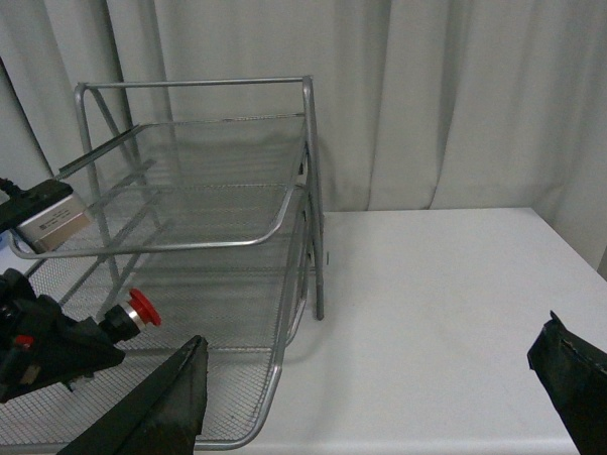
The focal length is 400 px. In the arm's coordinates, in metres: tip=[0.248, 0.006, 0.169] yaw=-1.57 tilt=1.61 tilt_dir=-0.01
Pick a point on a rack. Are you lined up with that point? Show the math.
Rack: at (314, 202)
Spot straight below the gripper: below the image
Gap right in the image ~ -0.021 m
Gap up in the image ~ 0.361 m
Image right, in the arm's axes = (cos(yaw), sin(yaw)) = (cos(-1.57), sin(-1.57)) = (0.001, -1.000)
Image up, in the arm's axes = (-sin(yaw), cos(yaw)) = (1.000, 0.001)
Move = gap right * image right + gap up * image up = -0.021 * (0.001, -1.000) + 0.361 * (1.000, 0.001) = (0.361, 0.021) m
Goal = tip + move = (0.248, 0.006) + (0.361, 0.021) = (0.609, 0.027) m
Distance to move = sqrt(0.361**2 + 0.021**2) = 0.362 m
Lined up (within 0.02 m)? 0.362 >= 0.02, so no
